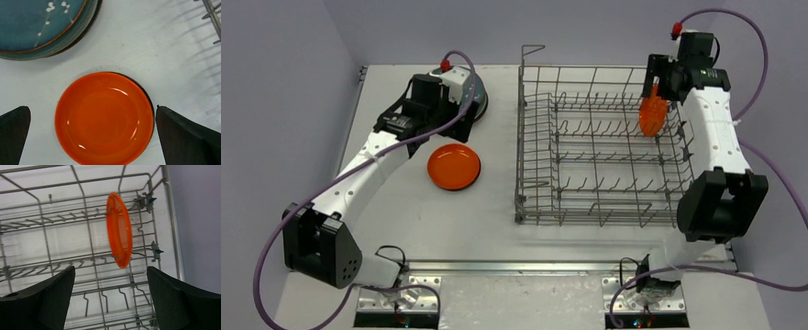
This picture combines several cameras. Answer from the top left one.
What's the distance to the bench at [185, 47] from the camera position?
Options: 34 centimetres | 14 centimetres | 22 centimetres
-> 34 centimetres
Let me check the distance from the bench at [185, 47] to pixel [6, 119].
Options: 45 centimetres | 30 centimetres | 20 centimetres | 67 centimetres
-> 30 centimetres
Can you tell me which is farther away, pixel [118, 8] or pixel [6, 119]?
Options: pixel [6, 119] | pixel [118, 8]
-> pixel [118, 8]
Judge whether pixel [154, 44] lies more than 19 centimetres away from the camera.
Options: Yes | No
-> Yes
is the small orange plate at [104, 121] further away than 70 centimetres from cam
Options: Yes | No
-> No
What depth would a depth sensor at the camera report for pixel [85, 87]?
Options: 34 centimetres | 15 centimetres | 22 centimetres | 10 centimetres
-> 34 centimetres
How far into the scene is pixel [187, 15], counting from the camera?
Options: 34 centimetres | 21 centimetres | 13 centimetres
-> 34 centimetres
